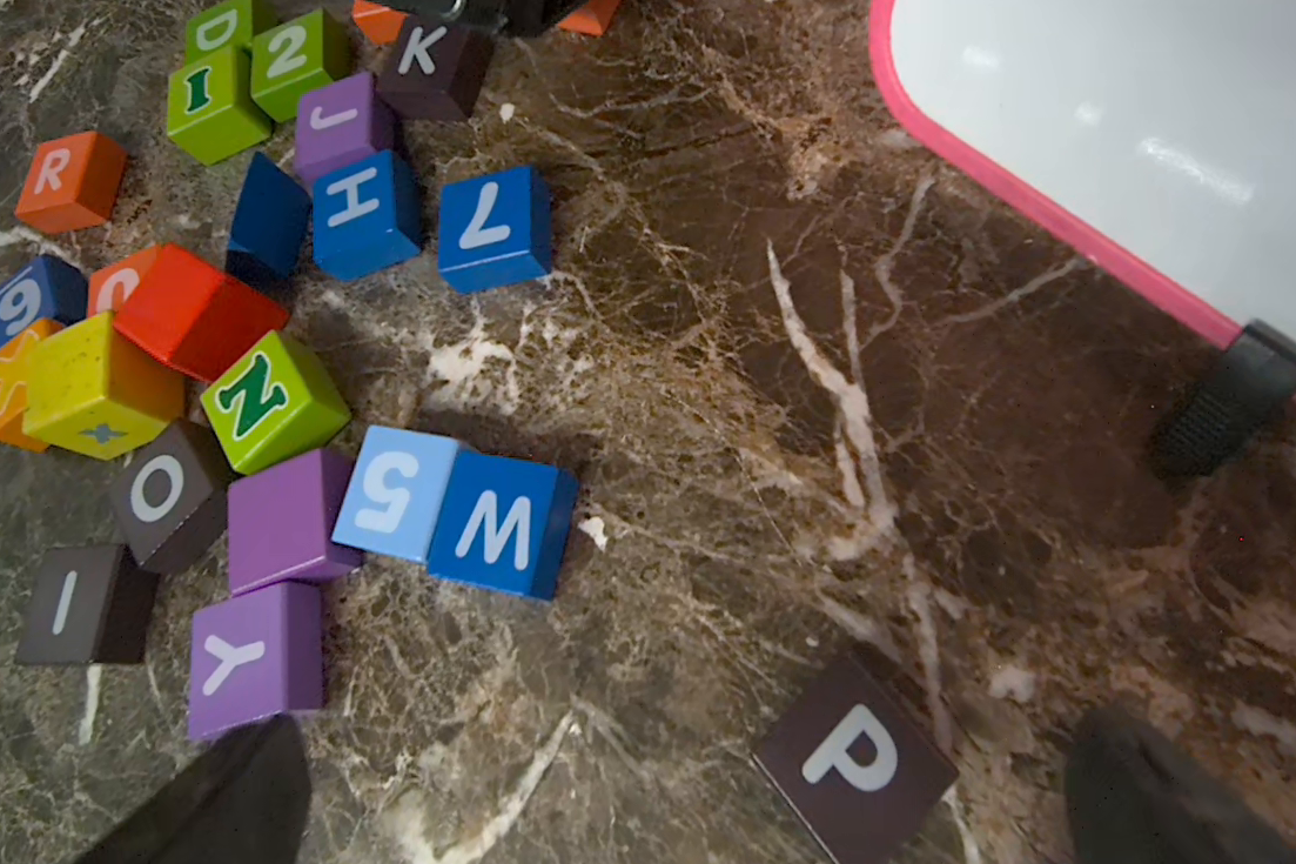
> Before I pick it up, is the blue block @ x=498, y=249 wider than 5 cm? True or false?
false
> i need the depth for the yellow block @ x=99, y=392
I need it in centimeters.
22.8 cm or so.
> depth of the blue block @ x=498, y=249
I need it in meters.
Depth: 0.228 m.
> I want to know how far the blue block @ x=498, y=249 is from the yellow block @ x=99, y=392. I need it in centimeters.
I get 12.2 cm.
